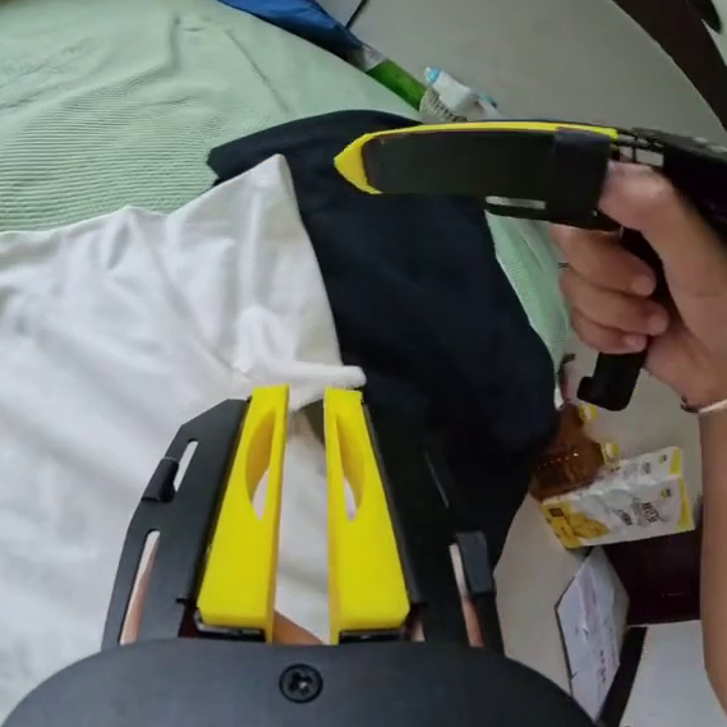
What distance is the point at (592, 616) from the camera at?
1.432 m

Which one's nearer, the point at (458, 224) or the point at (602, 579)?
The point at (458, 224)

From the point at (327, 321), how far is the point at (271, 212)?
0.109 m

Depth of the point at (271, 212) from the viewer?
0.295 m

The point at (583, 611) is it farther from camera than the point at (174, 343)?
Yes

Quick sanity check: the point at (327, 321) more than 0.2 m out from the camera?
Yes

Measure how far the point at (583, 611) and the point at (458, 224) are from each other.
2.014 m

